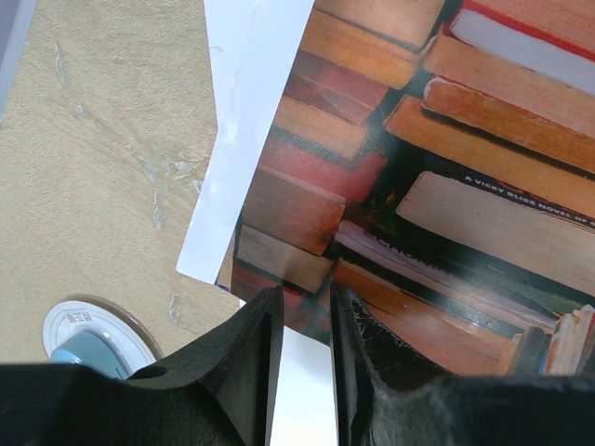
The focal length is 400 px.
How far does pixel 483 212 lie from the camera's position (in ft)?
0.40

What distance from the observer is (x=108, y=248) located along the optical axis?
18.5 centimetres

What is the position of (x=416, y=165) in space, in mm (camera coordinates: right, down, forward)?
(37, -18, 122)

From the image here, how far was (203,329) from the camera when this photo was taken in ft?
0.61

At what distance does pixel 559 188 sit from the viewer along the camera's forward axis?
110 millimetres

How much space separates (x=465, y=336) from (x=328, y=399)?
0.226ft

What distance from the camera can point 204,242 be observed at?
16.3cm

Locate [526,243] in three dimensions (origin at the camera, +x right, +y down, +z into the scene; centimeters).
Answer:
(7.2, 0.7, 11.9)

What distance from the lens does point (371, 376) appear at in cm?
6.5

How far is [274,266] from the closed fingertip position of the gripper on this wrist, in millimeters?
18

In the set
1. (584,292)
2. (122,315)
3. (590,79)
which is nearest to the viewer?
(590,79)

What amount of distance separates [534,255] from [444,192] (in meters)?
0.04

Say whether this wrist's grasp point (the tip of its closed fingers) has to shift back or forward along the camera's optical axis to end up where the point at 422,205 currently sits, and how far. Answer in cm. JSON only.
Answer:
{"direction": "back", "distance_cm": 2.2}

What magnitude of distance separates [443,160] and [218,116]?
0.253 feet

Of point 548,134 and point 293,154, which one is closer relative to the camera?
point 548,134

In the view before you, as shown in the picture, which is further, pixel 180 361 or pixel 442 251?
pixel 442 251

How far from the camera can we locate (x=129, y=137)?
156 millimetres

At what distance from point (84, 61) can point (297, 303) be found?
119mm

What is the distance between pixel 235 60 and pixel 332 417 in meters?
0.15

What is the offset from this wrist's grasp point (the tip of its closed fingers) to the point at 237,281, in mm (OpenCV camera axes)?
(-28, -3, 17)

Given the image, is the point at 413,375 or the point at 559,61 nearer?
the point at 413,375

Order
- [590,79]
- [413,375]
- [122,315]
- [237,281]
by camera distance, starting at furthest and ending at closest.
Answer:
[122,315] > [237,281] > [590,79] > [413,375]

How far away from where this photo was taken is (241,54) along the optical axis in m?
0.13

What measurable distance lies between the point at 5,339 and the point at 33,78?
0.538ft

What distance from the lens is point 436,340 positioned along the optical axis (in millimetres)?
144

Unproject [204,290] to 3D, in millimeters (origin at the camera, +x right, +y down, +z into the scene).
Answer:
(-40, 29, 174)

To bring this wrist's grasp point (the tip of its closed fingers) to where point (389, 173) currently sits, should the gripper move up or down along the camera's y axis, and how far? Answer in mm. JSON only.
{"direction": "up", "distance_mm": 42}
